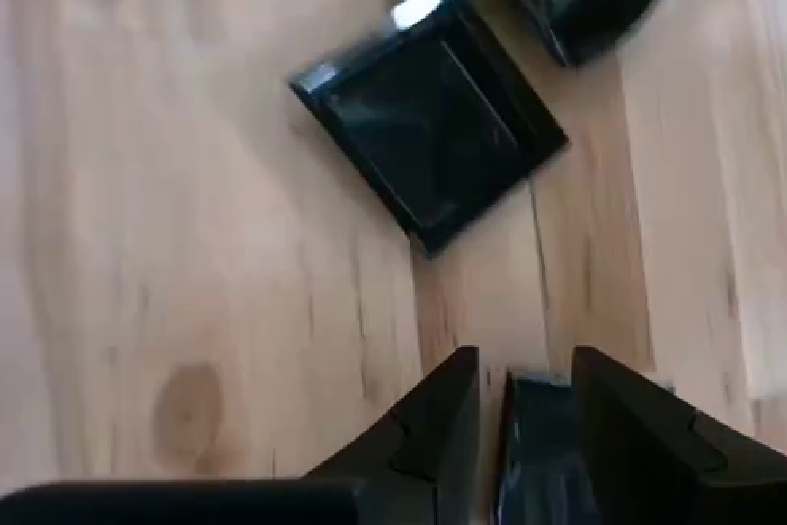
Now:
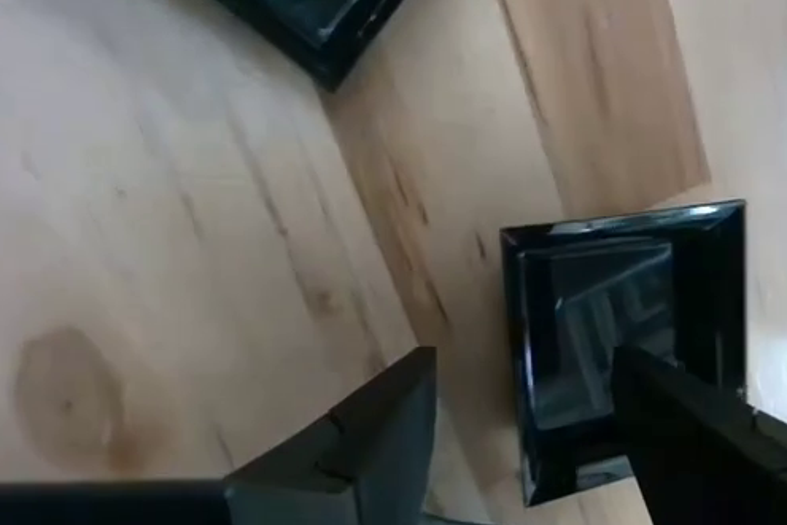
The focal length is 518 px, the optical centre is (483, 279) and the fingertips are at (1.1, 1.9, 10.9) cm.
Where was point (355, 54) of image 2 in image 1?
[443, 240]
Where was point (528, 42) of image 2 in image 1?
[547, 251]
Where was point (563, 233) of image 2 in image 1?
[544, 381]
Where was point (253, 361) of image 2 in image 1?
[315, 420]
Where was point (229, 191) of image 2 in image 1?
[338, 301]
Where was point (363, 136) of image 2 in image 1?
[432, 288]
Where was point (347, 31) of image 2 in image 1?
[444, 227]
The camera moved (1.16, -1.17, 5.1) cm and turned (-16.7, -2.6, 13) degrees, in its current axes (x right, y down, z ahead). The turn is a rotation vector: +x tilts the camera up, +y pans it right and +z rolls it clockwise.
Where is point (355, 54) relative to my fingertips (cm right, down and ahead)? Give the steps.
In image 1: (443, 240)
Lens distortion: small
Without the rotation = (443, 240) rotated by (16.7, 2.6, -13) degrees = (439, 90)
Shift in x = 439 − 355 = 84 px
Pixels from centre = 439 − 483 = -44 px
Depth = (focal length × move right − pixels from centre × move ahead) ÷ shift = (518 × 1.16 − (-44) × 5.1) ÷ 84 = (600.88 − (-224.4)) ÷ 84 = 825.28 ÷ 84 = 9.8 cm
Right of the camera = (x − centre x) × depth ÷ focal length = (355 − 483) × 9.8 ÷ 518 = -2.4 cm
Down from the camera = (y − centre y) × depth ÷ focal length = (54 − 279) × 9.8 ÷ 518 = -4.3 cm
From the fingertips = (right, down, depth) − fingertips = (-2.4, -4.3, 9.8) − (1.1, 1.9, 10.9) = (-3.5, -6.2, -1.1) cm
Between the fingers? no
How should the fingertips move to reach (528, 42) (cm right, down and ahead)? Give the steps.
In image 1: (547, 251)
Lens distortion: small, but there's too little parallax to triangulate reliably
Depth by eye ≈ 11.7 cm
Right of the camera = (x − centre x) × depth ÷ focal length = (528 − 483) × 11.7 ÷ 518 = 1.0 cm
Down from the camera = (y − centre y) × depth ÷ focal length = (42 − 279) × 11.7 ÷ 518 = -5.4 cm
From the fingertips = (right, down, depth) − fingertips = (1.0, -5.4, 11.7) − (1.1, 1.9, 10.9) = (-0.1, -7.3, 0.8) cm
Between the fingers? no
